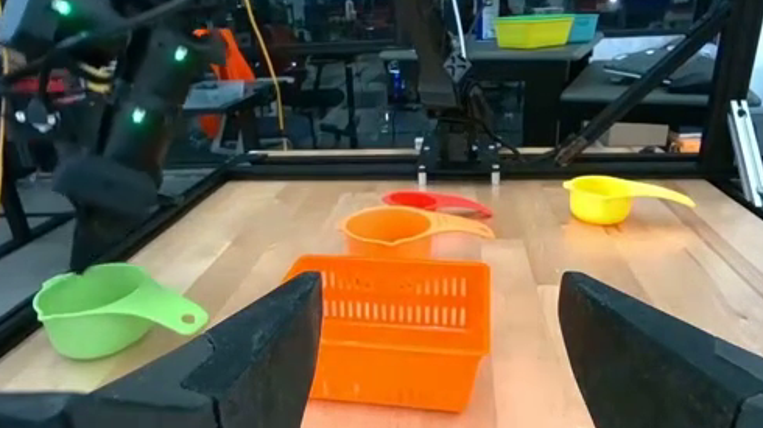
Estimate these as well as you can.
From the end effector fingertips to the basket at (x=407, y=307) it is 30.2 cm.
The sideways and vertical offset from the gripper's axis to the green cup at (x=84, y=330) is 24.0 cm to the left and 16.2 cm down.
Projected onto the approach axis, the distance from the fingertips to the green cup at (x=84, y=330) comes to 22.0 cm.
